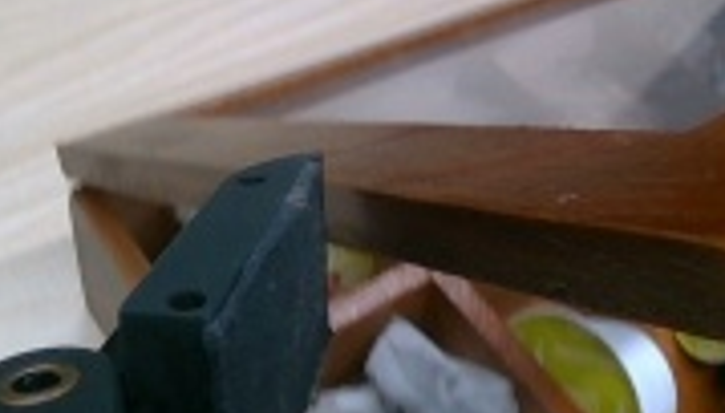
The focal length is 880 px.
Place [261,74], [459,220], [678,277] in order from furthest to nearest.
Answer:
[261,74], [459,220], [678,277]

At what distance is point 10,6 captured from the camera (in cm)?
34.5

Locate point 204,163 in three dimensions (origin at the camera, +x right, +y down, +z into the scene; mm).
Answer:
(-28, -8, 166)

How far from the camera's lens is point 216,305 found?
0.07m

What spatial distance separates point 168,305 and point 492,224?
0.096ft

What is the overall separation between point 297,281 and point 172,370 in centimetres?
1.9

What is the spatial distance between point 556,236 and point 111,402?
0.04 metres

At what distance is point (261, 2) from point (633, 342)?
0.22 meters

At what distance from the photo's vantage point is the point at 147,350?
0.07 meters

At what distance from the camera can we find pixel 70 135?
12.03 inches

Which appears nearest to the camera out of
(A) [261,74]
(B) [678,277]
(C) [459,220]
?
(B) [678,277]

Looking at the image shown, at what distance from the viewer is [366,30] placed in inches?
14.42

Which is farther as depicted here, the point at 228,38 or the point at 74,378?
the point at 228,38

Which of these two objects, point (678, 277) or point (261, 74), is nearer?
point (678, 277)

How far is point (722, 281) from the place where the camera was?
6.2cm

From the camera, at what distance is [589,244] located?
0.07 m

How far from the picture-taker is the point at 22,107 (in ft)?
1.02

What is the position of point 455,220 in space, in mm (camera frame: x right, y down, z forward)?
(9, 1, 87)

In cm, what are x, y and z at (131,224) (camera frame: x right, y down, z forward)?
(-5.6, 0.4, 22.8)

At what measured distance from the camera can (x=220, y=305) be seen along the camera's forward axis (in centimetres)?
7.2

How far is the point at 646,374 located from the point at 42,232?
0.18 metres

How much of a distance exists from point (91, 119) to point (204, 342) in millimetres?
257

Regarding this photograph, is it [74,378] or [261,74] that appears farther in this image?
[261,74]
